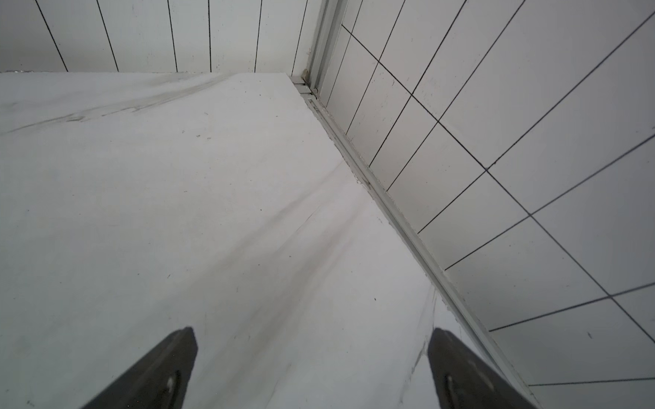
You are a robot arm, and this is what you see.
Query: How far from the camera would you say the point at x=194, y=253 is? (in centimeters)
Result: 22.7
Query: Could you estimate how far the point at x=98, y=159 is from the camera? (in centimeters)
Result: 25.0
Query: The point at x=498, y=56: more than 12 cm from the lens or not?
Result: yes
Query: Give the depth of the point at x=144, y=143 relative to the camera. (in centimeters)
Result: 28.0
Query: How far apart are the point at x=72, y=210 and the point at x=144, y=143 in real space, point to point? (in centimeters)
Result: 10.0
